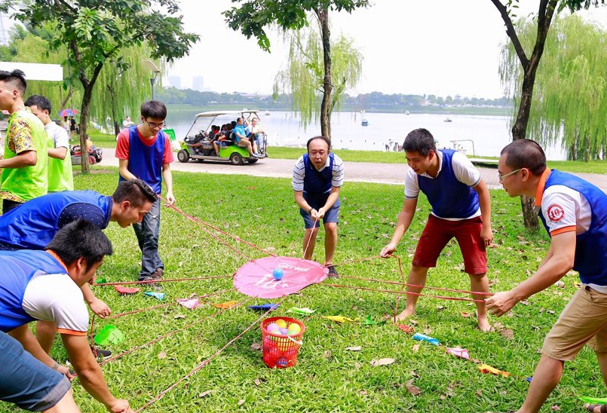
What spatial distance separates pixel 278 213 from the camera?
888 cm

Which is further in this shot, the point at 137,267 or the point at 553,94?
the point at 553,94

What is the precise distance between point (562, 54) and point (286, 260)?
19891 mm

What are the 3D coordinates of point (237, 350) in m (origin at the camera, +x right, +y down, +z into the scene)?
(-0.54, 1.19, 3.97)

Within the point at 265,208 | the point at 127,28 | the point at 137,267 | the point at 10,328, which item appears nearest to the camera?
the point at 10,328

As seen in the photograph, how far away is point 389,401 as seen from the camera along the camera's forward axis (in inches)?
130

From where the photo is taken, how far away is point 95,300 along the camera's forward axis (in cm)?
320

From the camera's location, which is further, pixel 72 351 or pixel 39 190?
pixel 39 190

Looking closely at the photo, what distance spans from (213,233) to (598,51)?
18519 millimetres

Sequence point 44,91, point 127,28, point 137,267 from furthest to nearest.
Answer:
point 44,91 → point 127,28 → point 137,267

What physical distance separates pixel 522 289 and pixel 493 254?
13.6 feet

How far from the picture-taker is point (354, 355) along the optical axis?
3887 millimetres

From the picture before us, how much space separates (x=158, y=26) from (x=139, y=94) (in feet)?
46.2

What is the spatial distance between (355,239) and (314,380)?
12.6 ft

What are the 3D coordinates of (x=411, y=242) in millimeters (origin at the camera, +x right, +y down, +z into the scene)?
(1602, 532, 7157)

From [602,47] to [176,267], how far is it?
20.1 meters

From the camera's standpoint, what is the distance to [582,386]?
3467 mm

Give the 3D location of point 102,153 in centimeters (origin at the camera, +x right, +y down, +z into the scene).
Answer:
(-844, -224, 2025)

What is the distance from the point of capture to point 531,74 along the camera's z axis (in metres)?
7.00

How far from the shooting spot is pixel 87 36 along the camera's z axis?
9.79m

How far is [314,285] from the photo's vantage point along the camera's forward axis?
5.41m

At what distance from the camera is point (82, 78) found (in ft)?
40.3
